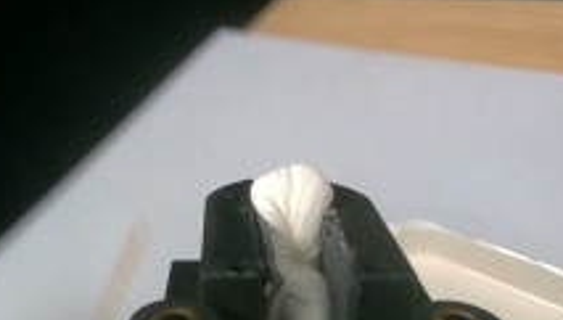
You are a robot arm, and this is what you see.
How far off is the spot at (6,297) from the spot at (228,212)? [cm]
42.1
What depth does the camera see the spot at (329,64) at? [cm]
48.4
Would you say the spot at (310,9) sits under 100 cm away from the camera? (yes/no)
Yes.
